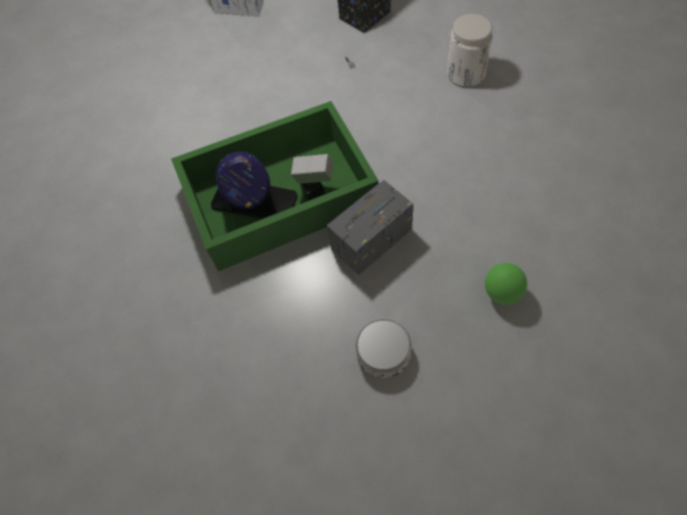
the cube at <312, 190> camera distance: 1.035 meters
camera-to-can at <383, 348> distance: 0.884 meters
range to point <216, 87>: 1.220 meters
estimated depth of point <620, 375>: 0.870 meters
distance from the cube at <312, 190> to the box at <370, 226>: 0.152 meters
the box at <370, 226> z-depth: 0.939 meters
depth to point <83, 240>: 1.060 meters
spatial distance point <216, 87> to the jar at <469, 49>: 0.511 meters
